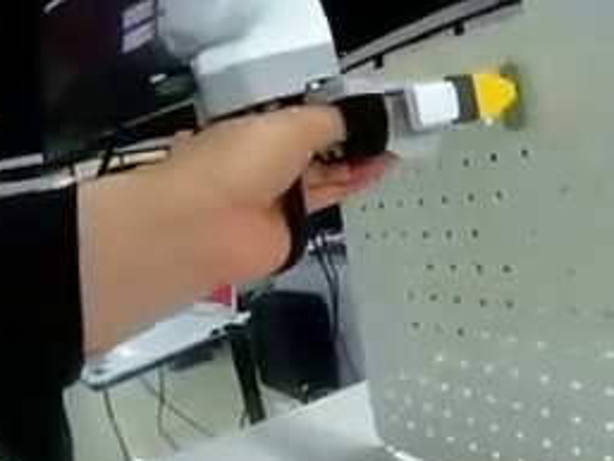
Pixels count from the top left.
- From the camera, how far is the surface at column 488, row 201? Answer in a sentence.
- In camera coordinates, the surface at column 488, row 201 has a depth of 329 mm.
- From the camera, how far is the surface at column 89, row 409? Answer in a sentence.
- In camera coordinates, the surface at column 89, row 409 has a depth of 2999 mm.
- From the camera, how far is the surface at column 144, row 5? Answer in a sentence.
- In camera coordinates, the surface at column 144, row 5 has a depth of 752 mm.
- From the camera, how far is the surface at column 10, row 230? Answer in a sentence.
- In camera coordinates, the surface at column 10, row 230 has a depth of 184 mm.
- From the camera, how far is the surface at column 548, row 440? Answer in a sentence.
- In camera coordinates, the surface at column 548, row 440 has a depth of 309 mm.
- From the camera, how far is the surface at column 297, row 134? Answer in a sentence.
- In camera coordinates, the surface at column 297, row 134 has a depth of 216 mm.
